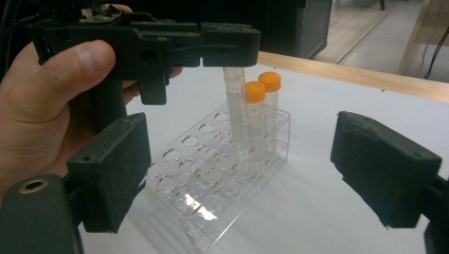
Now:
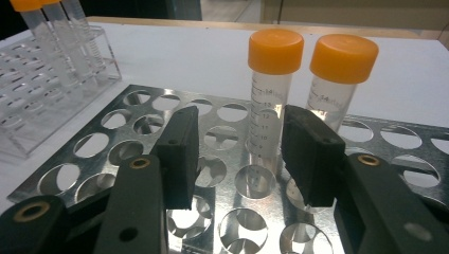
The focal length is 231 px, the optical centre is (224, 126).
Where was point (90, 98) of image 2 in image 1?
[258, 185]
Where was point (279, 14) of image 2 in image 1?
[442, 37]
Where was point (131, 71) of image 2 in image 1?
[297, 148]
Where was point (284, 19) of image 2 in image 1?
[448, 44]
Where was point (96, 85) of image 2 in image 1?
[265, 168]
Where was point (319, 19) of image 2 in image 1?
out of view
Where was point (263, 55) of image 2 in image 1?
out of view
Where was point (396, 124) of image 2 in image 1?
out of view
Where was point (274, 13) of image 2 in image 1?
[435, 35]
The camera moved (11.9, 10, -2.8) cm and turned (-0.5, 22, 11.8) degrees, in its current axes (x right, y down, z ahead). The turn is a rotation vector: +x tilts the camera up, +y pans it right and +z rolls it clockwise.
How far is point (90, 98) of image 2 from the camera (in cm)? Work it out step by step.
Same point in image 1: (258, 185)
Lens distortion: small
Without the rotation = (258, 185) rotated by (0.5, -22, -11.8) degrees = (180, 184)
Disparity in x = 180 − 90 = 90 px
Pixels from centre = 180 − 224 = -44 px
Depth = (focal length × move right − pixels from centre × move ahead) / disparity = (231 × 11.9 − (-44) × (-2.8)) / 90 = (2748.9 − 123.2) / 90 = 2625.7 / 90 = 29.2 cm
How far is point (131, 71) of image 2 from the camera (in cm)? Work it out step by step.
Same point in image 1: (297, 148)
Lens distortion: small
Without the rotation = (297, 148) rotated by (0.5, -22, -11.8) degrees = (209, 139)
Disparity in x = 209 − 131 = 78 px
Pixels from centre = 209 − 224 = -15 px
Depth = (focal length × move right − pixels from centre × move ahead) / disparity = (231 × 11.9 − (-15) × (-2.8)) / 78 = (2748.9 − 42) / 78 = 2706.9 / 78 = 34.7 cm
